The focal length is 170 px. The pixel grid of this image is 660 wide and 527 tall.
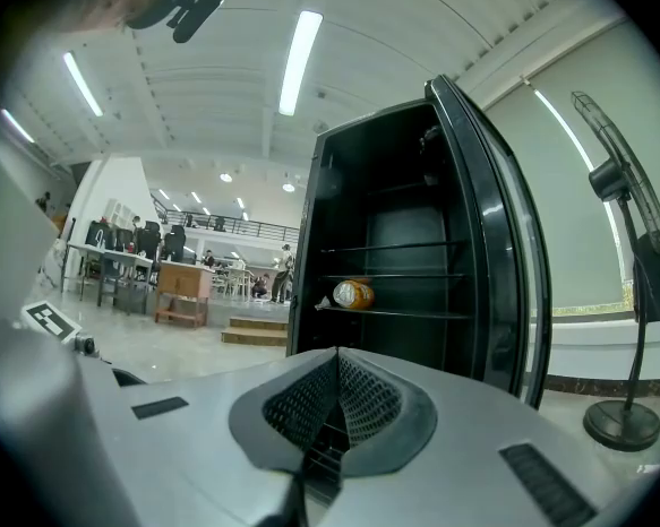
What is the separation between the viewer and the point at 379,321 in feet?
1.79

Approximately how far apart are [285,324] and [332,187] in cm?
191.5

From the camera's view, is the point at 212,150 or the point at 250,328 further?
the point at 212,150

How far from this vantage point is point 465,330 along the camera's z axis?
233mm

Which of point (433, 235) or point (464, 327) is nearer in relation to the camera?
point (464, 327)

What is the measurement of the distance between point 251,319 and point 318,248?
6.644ft

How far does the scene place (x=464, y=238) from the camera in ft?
0.83

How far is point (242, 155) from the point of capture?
2602 mm

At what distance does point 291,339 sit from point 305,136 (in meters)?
3.01

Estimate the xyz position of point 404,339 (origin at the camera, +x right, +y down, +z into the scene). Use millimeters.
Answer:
(236, 244, 484)

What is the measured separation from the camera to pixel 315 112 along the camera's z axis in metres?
1.93

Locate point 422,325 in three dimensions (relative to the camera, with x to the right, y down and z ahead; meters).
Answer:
(0.285, 0.191, 0.463)

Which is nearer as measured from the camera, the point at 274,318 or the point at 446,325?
the point at 446,325

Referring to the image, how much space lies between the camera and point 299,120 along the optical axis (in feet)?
6.81

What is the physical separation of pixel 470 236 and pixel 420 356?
409mm

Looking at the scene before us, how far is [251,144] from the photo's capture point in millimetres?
2471

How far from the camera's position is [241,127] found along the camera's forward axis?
2.12m

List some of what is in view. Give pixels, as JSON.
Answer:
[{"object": "wire shelf", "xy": [410, 313]}]
